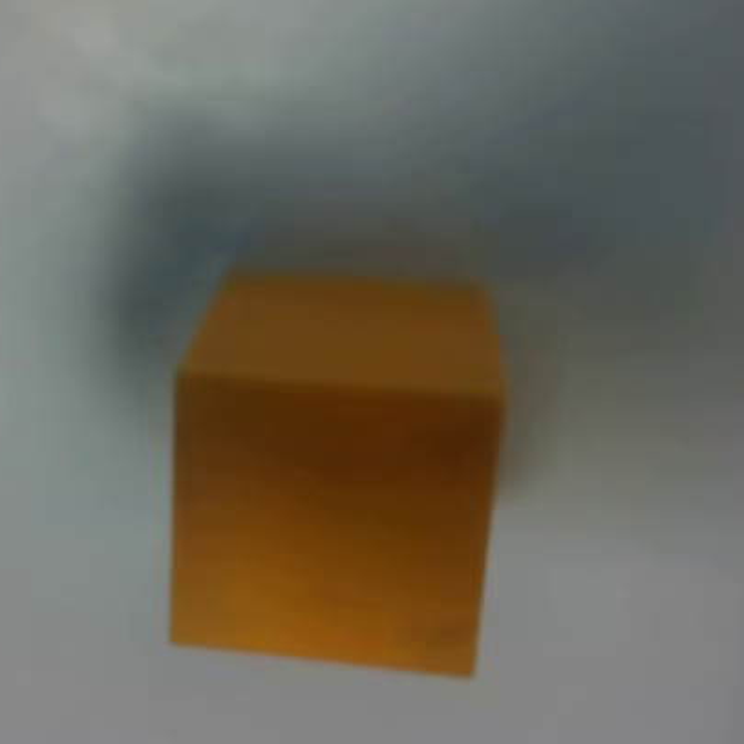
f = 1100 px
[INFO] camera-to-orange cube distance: 5 inches.
